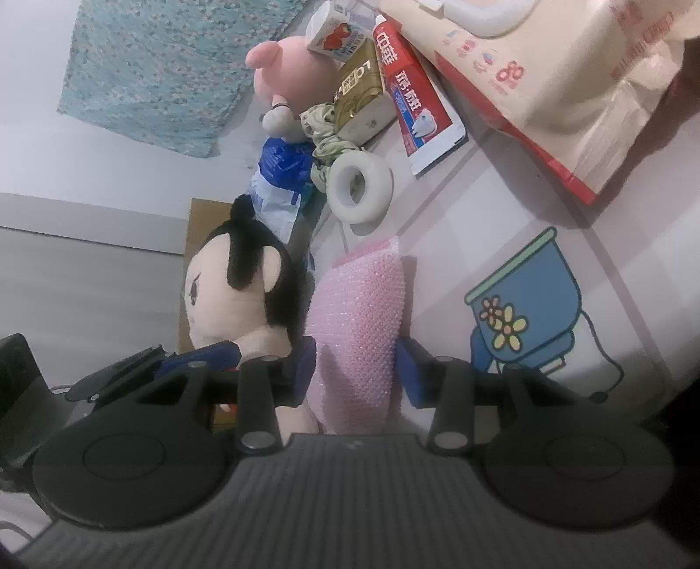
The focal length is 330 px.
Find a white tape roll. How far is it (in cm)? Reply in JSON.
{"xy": [355, 163], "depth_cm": 22.7}
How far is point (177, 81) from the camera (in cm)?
137.3
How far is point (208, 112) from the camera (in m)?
1.58
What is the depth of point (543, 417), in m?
0.06
